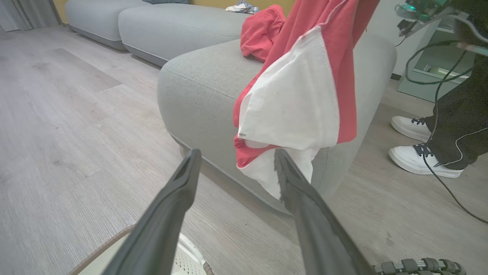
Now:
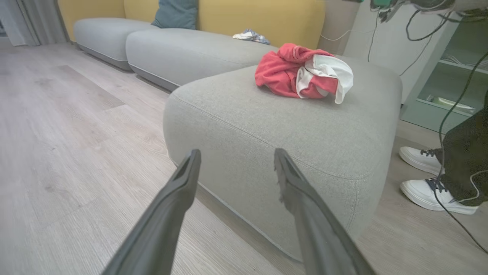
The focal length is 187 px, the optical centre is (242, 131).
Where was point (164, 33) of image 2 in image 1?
[155, 9]
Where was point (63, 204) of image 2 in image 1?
[71, 175]
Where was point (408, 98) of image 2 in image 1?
[406, 69]
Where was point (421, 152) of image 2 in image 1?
[412, 120]
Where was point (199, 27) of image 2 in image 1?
[192, 2]
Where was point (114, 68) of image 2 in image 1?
[109, 49]
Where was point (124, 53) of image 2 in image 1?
[117, 32]
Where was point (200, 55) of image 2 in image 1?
[192, 30]
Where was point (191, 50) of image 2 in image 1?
[183, 25]
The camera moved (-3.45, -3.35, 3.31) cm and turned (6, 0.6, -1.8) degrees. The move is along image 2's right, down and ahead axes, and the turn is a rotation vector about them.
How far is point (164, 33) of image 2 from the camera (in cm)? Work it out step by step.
In image 1: (155, 9)
Lens distortion: small
Corrected for the turn = (155, 9) rotated by (-6, -0.6, 1.8) degrees = (161, 32)
Disparity in x = 161 - 164 = -3 px, too small to triangulate
Depth: about 128.9 cm
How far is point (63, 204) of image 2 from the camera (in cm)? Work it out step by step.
In image 1: (71, 175)
Lens distortion: too large to triangulate
Depth: about 56.5 cm
